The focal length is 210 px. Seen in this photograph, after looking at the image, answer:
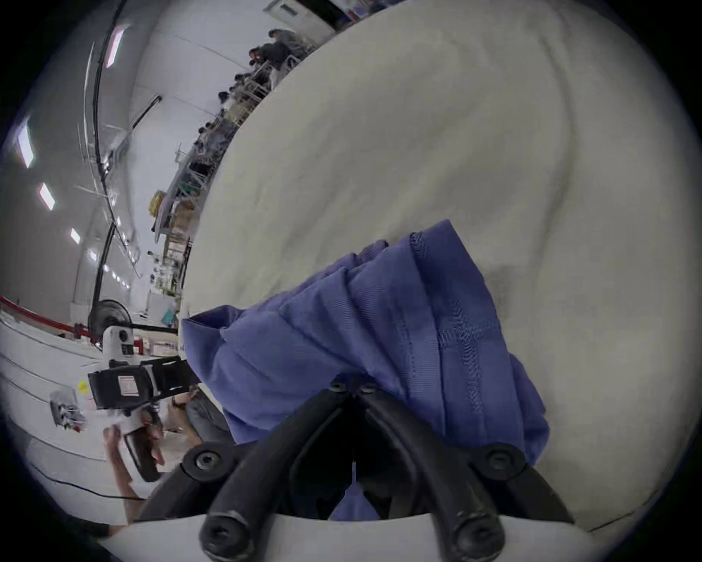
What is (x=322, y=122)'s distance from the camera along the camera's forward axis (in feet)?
0.831

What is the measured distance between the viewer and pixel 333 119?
0.773 feet

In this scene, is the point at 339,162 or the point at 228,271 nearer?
the point at 339,162

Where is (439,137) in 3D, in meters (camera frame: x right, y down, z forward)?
(0.064, -0.104, 0.122)

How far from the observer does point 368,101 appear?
19.6cm

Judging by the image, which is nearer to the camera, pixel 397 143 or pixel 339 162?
pixel 397 143

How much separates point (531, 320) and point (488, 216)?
5.7 cm

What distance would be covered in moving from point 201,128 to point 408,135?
23.762 feet

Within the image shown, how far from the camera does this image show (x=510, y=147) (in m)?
0.088

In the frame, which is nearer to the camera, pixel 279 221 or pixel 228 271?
pixel 279 221

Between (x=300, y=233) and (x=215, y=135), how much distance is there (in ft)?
21.572

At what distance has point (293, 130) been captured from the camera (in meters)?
0.320

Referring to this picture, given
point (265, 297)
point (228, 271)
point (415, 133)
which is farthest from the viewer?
point (228, 271)

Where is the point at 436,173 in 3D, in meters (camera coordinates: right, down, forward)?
(0.056, -0.071, 0.119)

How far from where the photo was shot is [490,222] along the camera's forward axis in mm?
93

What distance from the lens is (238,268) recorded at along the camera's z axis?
0.310 metres

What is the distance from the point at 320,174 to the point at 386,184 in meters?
0.104

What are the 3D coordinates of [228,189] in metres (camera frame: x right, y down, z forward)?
(-0.392, -0.292, 0.559)

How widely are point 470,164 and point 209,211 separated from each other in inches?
37.48

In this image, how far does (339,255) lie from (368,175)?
71 millimetres

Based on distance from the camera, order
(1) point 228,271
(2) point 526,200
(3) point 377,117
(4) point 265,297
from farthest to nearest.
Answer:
(1) point 228,271 → (4) point 265,297 → (3) point 377,117 → (2) point 526,200

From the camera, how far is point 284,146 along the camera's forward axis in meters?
0.320

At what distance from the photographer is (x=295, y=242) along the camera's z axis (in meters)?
0.207
